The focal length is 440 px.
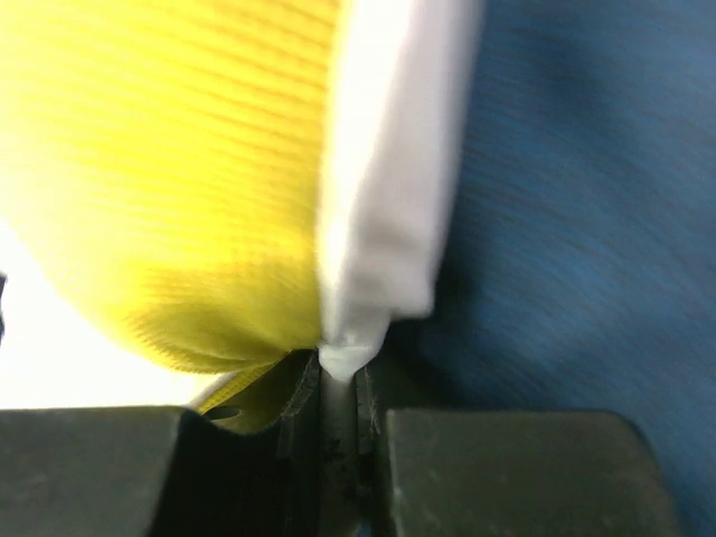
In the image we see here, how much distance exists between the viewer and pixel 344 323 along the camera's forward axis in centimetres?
10.6

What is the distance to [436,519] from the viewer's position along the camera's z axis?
0.030m

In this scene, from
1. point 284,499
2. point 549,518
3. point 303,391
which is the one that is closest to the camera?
point 549,518

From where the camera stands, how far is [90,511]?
3.0 cm

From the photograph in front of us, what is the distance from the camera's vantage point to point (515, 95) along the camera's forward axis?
0.108 m

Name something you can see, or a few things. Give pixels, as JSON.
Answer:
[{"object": "pillowcase", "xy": [246, 201]}]

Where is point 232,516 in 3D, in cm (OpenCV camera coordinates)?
(-1.1, 2.1, 3.8)

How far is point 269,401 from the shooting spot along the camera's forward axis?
0.083 meters

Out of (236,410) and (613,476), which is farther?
(236,410)

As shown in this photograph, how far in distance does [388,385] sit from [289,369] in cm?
2.4

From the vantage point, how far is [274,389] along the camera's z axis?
0.292ft

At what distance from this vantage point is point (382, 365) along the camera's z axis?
103 millimetres

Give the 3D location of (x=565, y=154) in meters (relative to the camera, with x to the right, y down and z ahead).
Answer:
(0.050, -0.028, 0.107)

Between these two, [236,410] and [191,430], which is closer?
[191,430]

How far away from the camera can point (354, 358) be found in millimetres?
106
